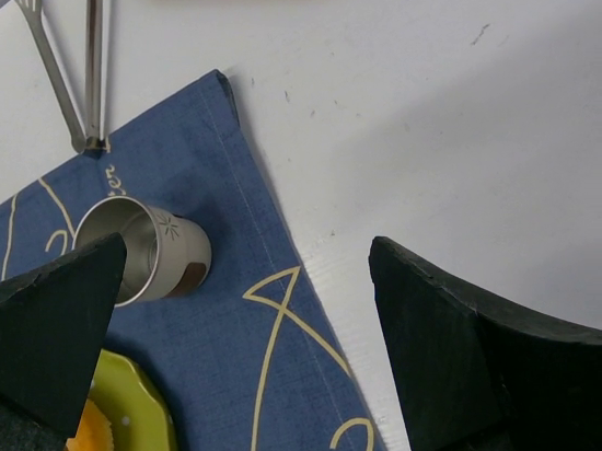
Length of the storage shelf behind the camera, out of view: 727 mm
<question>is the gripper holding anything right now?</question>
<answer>No, the gripper is open with nothing held between its fingers.</answer>
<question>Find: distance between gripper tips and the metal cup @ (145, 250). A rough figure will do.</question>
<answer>220 mm</answer>
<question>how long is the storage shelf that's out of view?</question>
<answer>The storage shelf is 727 mm long.</answer>
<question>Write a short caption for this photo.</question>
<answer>A view from above of a tabletop with a metal cup lying on a blue cloth between two dark gripper fingers.</answer>
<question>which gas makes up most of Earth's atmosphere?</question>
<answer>Nitrogen makes up most of Earth's atmosphere, at about 78%.</answer>
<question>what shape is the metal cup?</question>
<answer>It's roughly cylindrical, with a round open rim.</answer>
